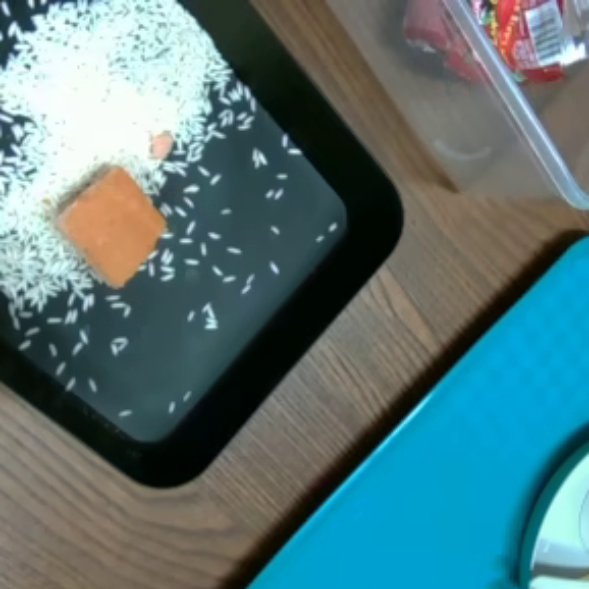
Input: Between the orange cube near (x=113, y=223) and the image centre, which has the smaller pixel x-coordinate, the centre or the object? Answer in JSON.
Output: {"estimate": "the object"}
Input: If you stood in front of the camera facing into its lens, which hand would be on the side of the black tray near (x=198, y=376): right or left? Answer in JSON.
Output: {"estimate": "right"}
